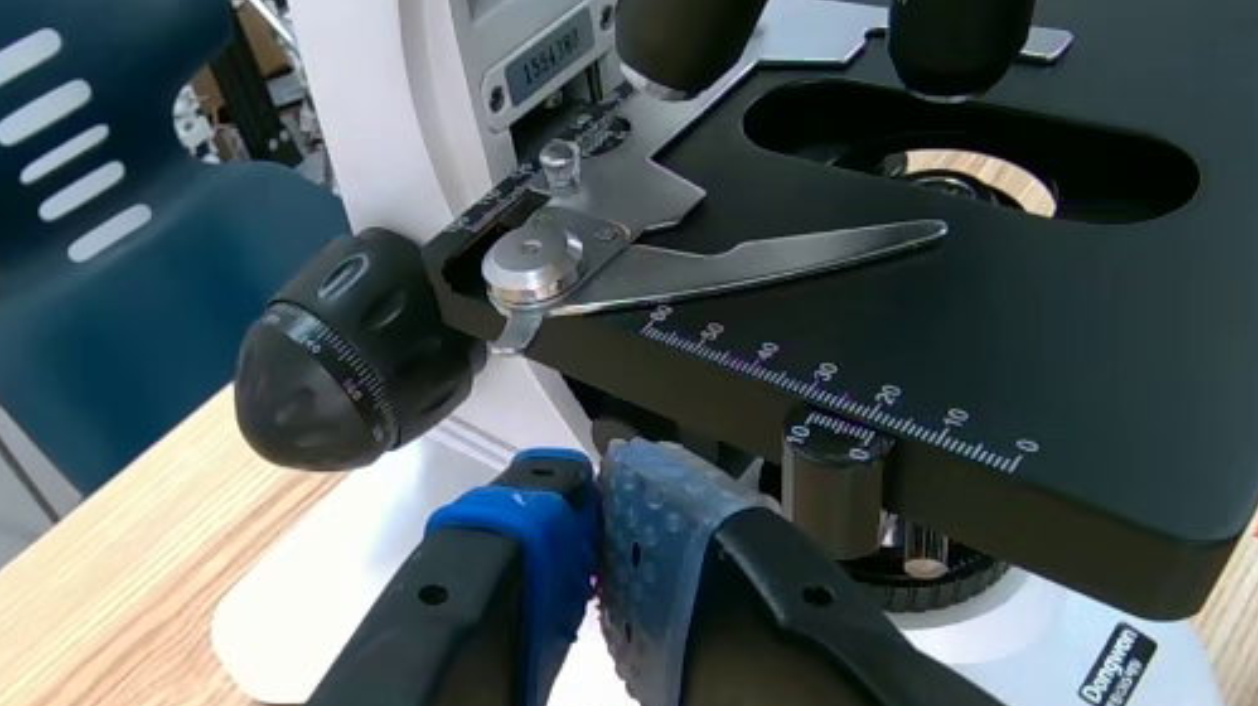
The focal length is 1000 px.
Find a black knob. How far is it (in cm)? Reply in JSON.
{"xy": [354, 369], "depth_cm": 23.7}
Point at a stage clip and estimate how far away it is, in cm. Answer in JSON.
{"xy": [755, 258], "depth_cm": 16.5}
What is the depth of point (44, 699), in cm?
36.9
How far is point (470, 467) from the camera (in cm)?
30.6
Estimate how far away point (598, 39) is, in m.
0.24
